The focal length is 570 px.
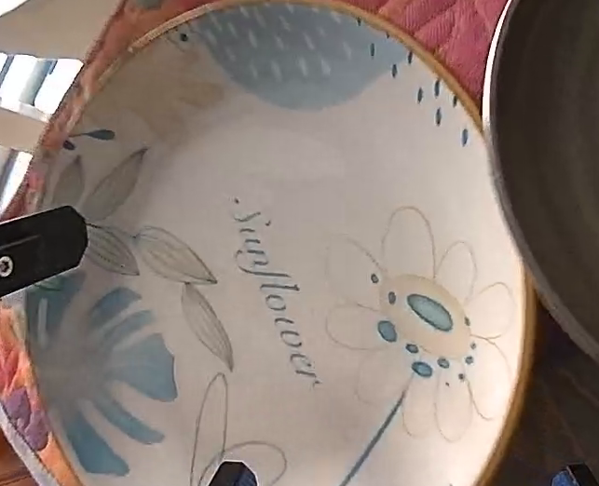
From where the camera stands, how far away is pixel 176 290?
0.709 ft

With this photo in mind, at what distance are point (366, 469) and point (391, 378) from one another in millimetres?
31

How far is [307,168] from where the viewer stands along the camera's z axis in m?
0.190

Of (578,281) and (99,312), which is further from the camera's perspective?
(99,312)

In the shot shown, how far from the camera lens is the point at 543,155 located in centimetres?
10.8

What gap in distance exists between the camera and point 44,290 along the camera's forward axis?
0.755 ft

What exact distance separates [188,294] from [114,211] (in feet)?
0.169

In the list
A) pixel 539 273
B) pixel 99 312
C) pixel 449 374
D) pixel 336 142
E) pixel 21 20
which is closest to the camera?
pixel 539 273

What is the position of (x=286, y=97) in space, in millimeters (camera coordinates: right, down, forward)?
(-5, -50, 193)

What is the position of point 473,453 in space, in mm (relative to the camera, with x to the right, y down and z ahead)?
(45, 55, 140)

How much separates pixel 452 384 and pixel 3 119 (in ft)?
1.061

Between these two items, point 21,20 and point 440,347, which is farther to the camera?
point 21,20

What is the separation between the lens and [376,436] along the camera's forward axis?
172 mm

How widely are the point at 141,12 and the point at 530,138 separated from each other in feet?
0.668

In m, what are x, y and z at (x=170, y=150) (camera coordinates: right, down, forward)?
(-0.050, -0.037, 0.220)

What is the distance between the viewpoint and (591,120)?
0.113 meters

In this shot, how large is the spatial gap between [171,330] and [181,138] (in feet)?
0.240

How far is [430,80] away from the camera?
5.90 inches

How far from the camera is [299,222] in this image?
0.626ft

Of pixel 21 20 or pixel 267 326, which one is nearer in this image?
pixel 267 326

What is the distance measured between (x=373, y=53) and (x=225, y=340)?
0.357 feet

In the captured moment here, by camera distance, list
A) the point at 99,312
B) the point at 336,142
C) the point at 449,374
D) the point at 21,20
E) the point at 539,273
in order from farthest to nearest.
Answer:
the point at 21,20, the point at 99,312, the point at 336,142, the point at 449,374, the point at 539,273

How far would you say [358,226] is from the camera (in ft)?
0.590
